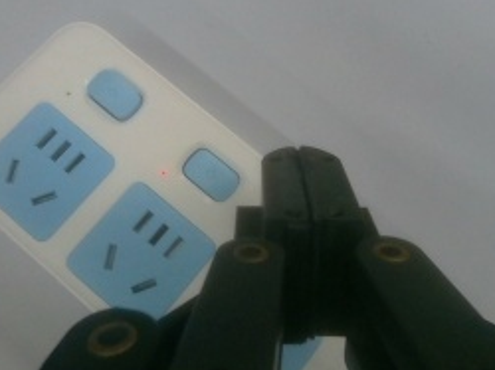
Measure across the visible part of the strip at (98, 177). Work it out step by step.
Actual size ≈ 7.0 cm
Opposite edges: (38, 259), (171, 82)
Size in pixels = √((171 − 38)² + (259 − 82)²) = 221 px
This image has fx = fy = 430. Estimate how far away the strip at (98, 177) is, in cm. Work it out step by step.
Distance from the camera = focal length × actual size ÷ size in pixels = 430 × 7.0 ÷ 221 = 13.6 cm
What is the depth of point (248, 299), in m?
0.062
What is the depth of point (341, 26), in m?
0.187
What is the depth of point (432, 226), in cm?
17.1
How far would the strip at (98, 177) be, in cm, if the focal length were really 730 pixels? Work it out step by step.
Distance from the camera = focal length × actual size ÷ size in pixels = 730 × 7.0 ÷ 221 = 23.1 cm
